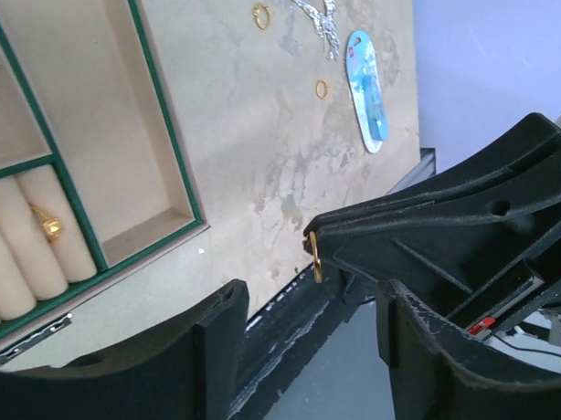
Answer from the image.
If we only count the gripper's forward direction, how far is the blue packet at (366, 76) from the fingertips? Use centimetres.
42.5
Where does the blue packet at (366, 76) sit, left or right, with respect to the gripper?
right
